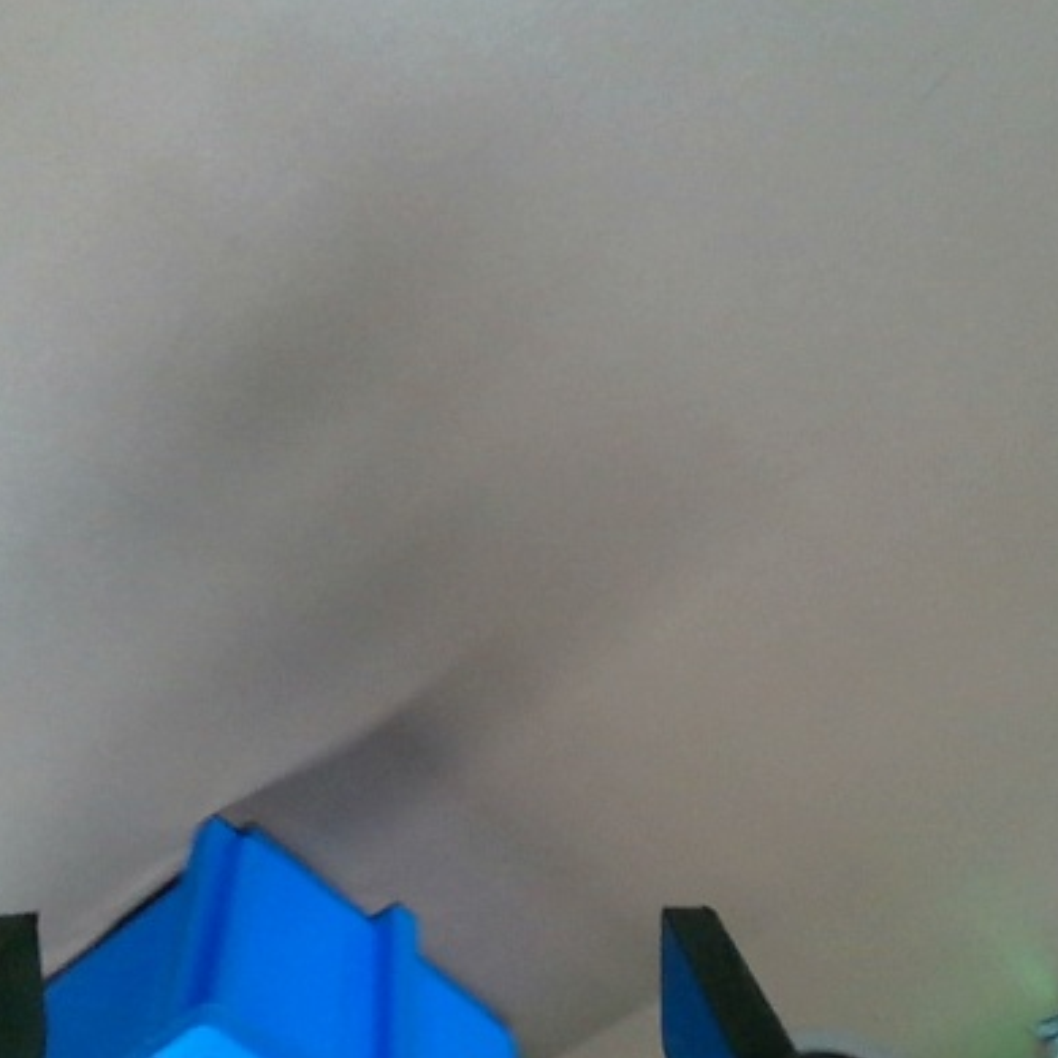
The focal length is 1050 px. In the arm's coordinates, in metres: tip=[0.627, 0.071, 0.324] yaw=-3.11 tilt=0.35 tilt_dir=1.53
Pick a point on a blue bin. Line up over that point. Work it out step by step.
Blue bin: at (261, 1040)
Spot straight below the gripper: (406, 345)
Error right in the picture ≈ -0.061 m
Error up in the picture ≈ -0.264 m
Picture right, in the arm's axes = (cos(yaw), sin(yaw)) = (cos(-3.11), sin(-3.11)) = (-1.000, -0.032)
Picture up, in the arm's axes = (-sin(yaw), cos(yaw)) = (0.032, -1.000)
Move = error right × picture right + error up × picture up = -0.061 × (-1.000, -0.032) + (-0.264) × (0.032, -1.000) = (0.053, 0.266) m
Goal = tip + move = (0.627, 0.071) + (0.053, 0.266) = (0.680, 0.337) m
Length of the move = √(0.053² + 0.266²) = 0.271 m
Lined up to begin with (within 0.02 m)? 0.271 ≥ 0.02, so no
